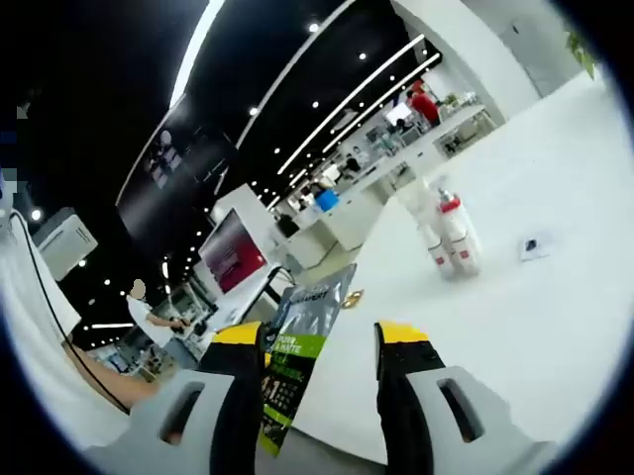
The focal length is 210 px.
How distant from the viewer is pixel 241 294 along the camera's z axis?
0.62 m

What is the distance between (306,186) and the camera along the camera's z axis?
16.182 ft

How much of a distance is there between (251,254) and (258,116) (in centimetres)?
317.1

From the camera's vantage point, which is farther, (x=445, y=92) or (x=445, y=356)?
(x=445, y=92)

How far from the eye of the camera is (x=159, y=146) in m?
0.55

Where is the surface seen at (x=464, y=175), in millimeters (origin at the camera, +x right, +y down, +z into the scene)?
(541, -216, 623)

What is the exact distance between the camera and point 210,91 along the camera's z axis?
1.79m

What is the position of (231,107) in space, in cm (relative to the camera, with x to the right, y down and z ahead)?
(-120.4, -174.0, 232.3)

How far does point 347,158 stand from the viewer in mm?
5007

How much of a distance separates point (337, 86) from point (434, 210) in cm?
445.9

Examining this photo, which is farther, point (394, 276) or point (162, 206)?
point (162, 206)

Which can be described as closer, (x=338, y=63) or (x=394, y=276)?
(x=394, y=276)

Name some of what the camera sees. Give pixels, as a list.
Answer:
- table (515,326)
- tag (534,245)

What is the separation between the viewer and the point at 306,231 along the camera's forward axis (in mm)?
3992

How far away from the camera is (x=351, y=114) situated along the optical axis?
4.77m

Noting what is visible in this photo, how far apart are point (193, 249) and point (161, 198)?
476.5 cm

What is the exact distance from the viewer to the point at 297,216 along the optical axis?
3.78 metres

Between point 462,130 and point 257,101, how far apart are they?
369.2 centimetres
